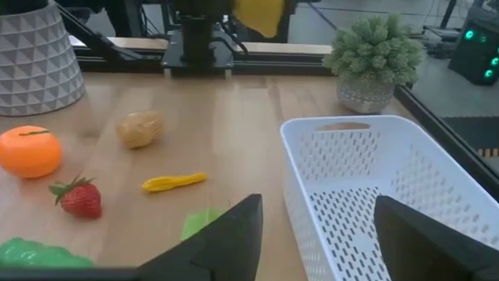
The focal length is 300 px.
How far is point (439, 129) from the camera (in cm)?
46.8
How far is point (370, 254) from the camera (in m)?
0.29
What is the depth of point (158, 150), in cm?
37.7
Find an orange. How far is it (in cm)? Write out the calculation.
Location: (28, 146)
Endpoints: (29, 125), (29, 178)
Apparent size = 178 - 125 = 53 px
True size: about 5.4 cm
Distance from the camera = focal length * true size / apparent size = 300 * 5.4 / 53 = 30.6 cm
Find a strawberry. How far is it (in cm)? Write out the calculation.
Location: (76, 194)
Endpoints: (72, 181), (81, 217)
Apparent size = sqrt((81 - 72)^2 + (217 - 181)^2) = 37 px
True size: about 3.4 cm
Distance from the camera = focal length * true size / apparent size = 300 * 3.4 / 37 = 27.6 cm
